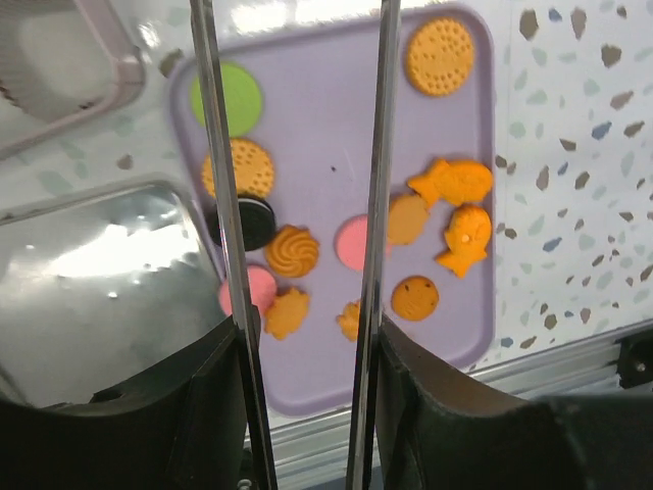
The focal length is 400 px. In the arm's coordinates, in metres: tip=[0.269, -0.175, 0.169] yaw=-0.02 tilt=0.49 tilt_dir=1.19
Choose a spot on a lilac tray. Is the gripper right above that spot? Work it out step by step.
Lilac tray: at (316, 74)
Going straight down, the gripper lands at: (278, 202)
Gap right in the picture ≈ 0.028 m
Gap up in the picture ≈ 0.086 m
Picture right, in the arm's axes = (cos(yaw), sin(yaw)) = (cos(-0.02), sin(-0.02)) = (1.000, -0.020)
Picture up, in the arm's axes = (-sin(yaw), cos(yaw)) = (0.020, 1.000)
Move = gap right × picture right + gap up × picture up = 0.028 × (1.000, -0.020) + 0.086 × (0.020, 1.000) = (0.030, 0.085) m
New position = tip + move = (0.269, -0.175) + (0.030, 0.085) = (0.299, -0.090) m
Distance to move = √(0.030² + 0.085²) = 0.090 m
Lined up (within 0.02 m)? 0.090 ≥ 0.02, so no
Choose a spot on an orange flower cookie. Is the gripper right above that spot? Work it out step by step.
Orange flower cookie: at (293, 250)
Going straight down, the gripper lands at: (278, 202)
Gap right in the picture ≈ 0.009 m
Gap up in the picture ≈ -0.034 m
Picture right, in the arm's axes = (cos(yaw), sin(yaw)) = (cos(-0.02), sin(-0.02)) = (1.000, -0.020)
Picture up, in the arm's axes = (-sin(yaw), cos(yaw)) = (0.020, 1.000)
Move = gap right × picture right + gap up × picture up = 0.009 × (1.000, -0.020) + (-0.034) × (0.020, 1.000) = (0.008, -0.034) m
New position = tip + move = (0.269, -0.175) + (0.008, -0.034) = (0.277, -0.209) m
Distance to move = √(0.008² + (-0.034)²) = 0.035 m
Lined up (within 0.02 m)? 0.035 ≥ 0.02, so no
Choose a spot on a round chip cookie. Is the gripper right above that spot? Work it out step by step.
Round chip cookie: at (441, 48)
Going straight down, the gripper lands at: (278, 202)
Gap right in the picture ≈ 0.110 m
Gap up in the picture ≈ 0.103 m
Picture right, in the arm's axes = (cos(yaw), sin(yaw)) = (cos(-0.02), sin(-0.02)) = (1.000, -0.020)
Picture up, in the arm's axes = (-sin(yaw), cos(yaw)) = (0.020, 1.000)
Move = gap right × picture right + gap up × picture up = 0.110 × (1.000, -0.020) + 0.103 × (0.020, 1.000) = (0.112, 0.101) m
New position = tip + move = (0.269, -0.175) + (0.112, 0.101) = (0.381, -0.074) m
Distance to move = √(0.112² + 0.101²) = 0.151 m
Lined up (within 0.02 m)? 0.151 ≥ 0.02, so no
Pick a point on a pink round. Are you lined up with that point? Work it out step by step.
Pink round: at (261, 281)
Going straight down, the gripper lands at: (278, 202)
Gap right in the picture ≈ -0.016 m
Gap up in the picture ≈ -0.057 m
Picture right, in the arm's axes = (cos(yaw), sin(yaw)) = (cos(-0.02), sin(-0.02)) = (1.000, -0.020)
Picture up, in the arm's axes = (-sin(yaw), cos(yaw)) = (0.020, 1.000)
Move = gap right × picture right + gap up × picture up = -0.016 × (1.000, -0.020) + (-0.057) × (0.020, 1.000) = (-0.017, -0.057) m
New position = tip + move = (0.269, -0.175) + (-0.017, -0.057) = (0.252, -0.232) m
Distance to move = √((-0.017)² + (-0.057)²) = 0.059 m
Lined up (within 0.02 m)? 0.059 ≥ 0.02, so no
